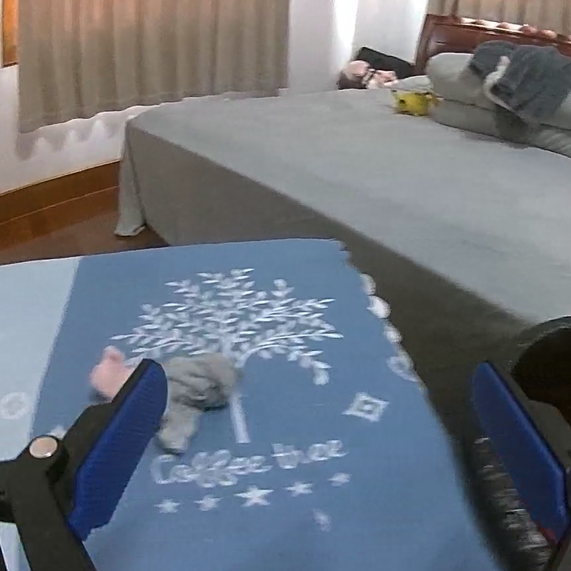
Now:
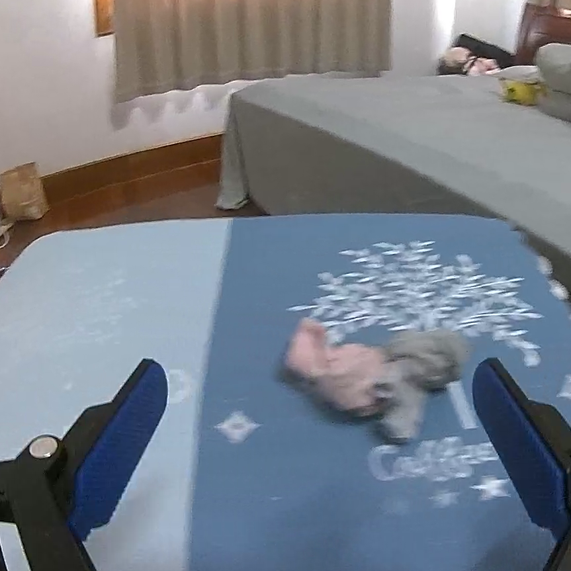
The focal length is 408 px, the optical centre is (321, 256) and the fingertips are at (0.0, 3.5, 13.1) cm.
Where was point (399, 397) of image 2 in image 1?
[169, 414]
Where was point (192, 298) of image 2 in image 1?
[39, 331]
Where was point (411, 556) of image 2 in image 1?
[175, 548]
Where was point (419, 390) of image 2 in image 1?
[189, 408]
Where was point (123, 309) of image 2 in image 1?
out of view
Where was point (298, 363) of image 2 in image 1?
[101, 385]
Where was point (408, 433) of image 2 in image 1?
[177, 445]
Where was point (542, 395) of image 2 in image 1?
[326, 414]
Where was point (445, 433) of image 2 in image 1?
[218, 445]
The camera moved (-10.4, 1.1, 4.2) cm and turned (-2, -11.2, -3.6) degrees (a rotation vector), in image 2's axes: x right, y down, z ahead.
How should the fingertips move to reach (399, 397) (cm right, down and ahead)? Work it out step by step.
Match in image 1: (169, 414)
Lens distortion: too large to triangulate
Depth by eye ≈ 21.9 cm
Right of the camera ≈ 4.4 cm
Down from the camera ≈ 8.0 cm
From the fingertips = (right, down, depth) − fingertips = (4.4, 8.0, 21.9) − (0.0, 3.5, 13.1) = (4.4, 4.5, 8.8) cm
Between the fingers? no
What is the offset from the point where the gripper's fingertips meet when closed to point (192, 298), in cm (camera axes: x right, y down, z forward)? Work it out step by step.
Match in image 1: (39, 331)
Lens distortion: too large to triangulate
Depth by eye ≈ 33.7 cm
Right of the camera ≈ -11.1 cm
Down from the camera ≈ 3.6 cm
From the fingertips = (right, down, depth) − fingertips = (-11.1, 3.6, 33.7) − (0.0, 3.5, 13.1) = (-11.1, 0.1, 20.6) cm
Between the fingers? no
